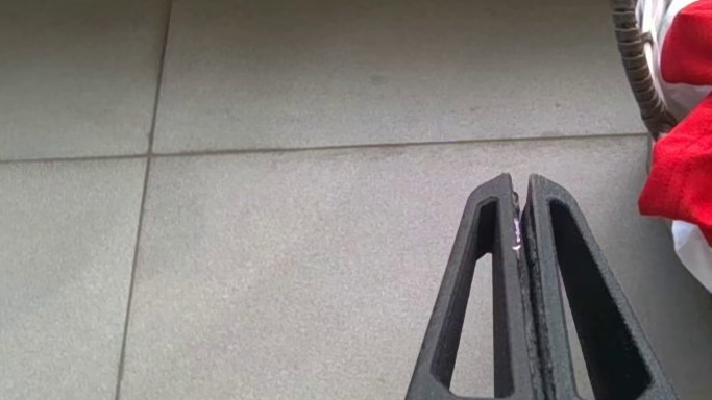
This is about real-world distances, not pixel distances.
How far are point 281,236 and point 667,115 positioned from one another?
1.506ft

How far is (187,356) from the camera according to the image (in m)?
0.71

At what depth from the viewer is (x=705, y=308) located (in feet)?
2.06

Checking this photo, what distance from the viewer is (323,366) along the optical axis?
680mm

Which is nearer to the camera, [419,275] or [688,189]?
[688,189]

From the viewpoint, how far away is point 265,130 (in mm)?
783

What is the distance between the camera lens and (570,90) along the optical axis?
2.422 feet

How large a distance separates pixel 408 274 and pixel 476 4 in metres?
0.33

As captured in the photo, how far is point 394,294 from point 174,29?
419 mm

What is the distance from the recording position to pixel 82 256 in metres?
0.77

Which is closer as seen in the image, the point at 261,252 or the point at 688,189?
the point at 688,189

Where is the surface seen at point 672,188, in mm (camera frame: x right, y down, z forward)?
(155, -6, 316)

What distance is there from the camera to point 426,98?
2.505ft

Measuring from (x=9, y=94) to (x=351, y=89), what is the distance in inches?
15.77

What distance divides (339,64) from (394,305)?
0.950 feet

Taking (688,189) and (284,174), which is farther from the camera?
(284,174)

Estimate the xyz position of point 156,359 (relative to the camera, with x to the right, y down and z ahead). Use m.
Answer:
(-0.199, 0.162, 0.715)

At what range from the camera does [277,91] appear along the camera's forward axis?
31.42 inches

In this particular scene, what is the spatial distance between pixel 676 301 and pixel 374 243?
313 mm

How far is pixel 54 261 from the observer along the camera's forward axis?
30.49 inches

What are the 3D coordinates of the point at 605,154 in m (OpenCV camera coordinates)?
(0.267, -0.050, 0.704)
